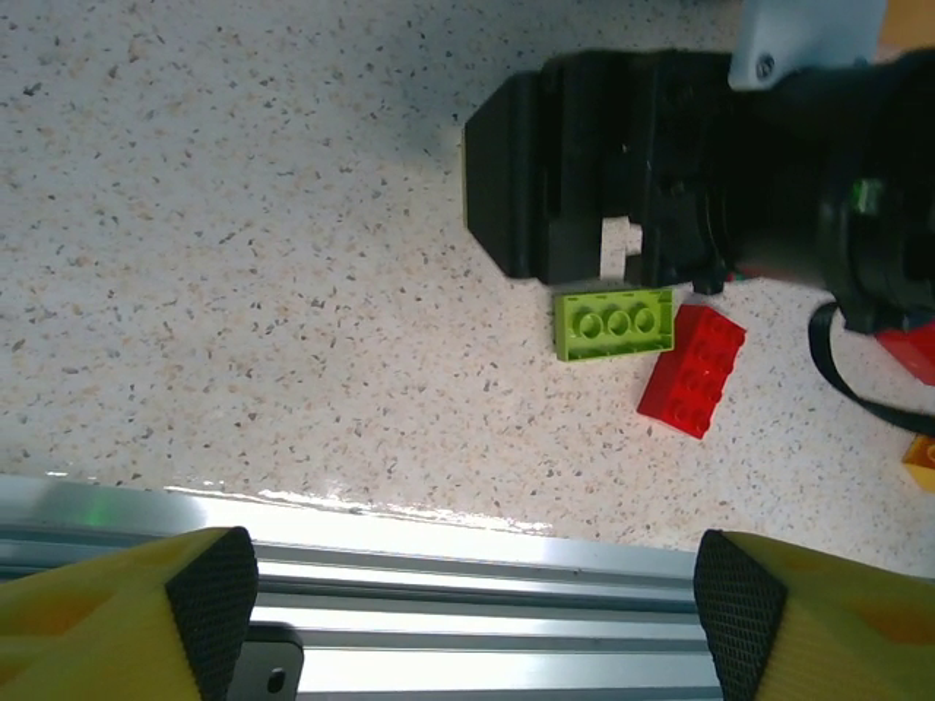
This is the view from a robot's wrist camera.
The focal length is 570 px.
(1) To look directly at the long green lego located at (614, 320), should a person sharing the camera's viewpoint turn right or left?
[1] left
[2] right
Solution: [2]
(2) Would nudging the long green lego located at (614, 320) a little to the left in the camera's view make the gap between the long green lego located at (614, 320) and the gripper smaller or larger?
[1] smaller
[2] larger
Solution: [1]
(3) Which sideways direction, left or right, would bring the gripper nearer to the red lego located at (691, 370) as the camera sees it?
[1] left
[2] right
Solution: [2]
